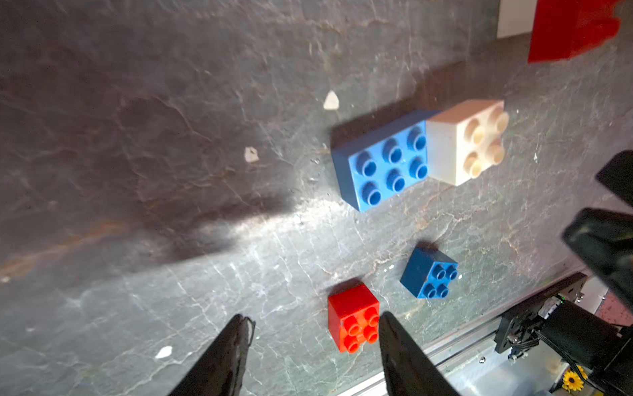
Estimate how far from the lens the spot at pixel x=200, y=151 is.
100 millimetres
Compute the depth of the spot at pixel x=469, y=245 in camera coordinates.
220 millimetres
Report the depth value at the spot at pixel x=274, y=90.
104 millimetres
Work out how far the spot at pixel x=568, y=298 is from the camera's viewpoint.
341 millimetres
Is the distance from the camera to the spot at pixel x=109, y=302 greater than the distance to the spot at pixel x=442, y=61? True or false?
false
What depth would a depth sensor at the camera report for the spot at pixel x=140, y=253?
104 millimetres
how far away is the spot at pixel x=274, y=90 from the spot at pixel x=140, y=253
95 millimetres
